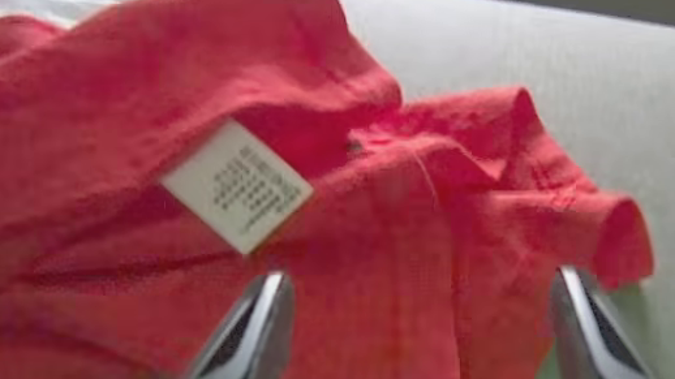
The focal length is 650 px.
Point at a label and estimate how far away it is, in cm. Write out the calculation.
Pixel: (237, 185)
Edges: (198, 151), (279, 223)
Span in the image = sqrt((279 - 198)^2 + (223 - 151)^2) = 108 px
Physical span: about 2.8 cm
Depth = focal length * physical span / span in the image = 650 * 2.8 / 108 = 16.9 cm
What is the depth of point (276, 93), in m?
0.175
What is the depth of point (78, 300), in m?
0.163
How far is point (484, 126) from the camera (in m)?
0.199
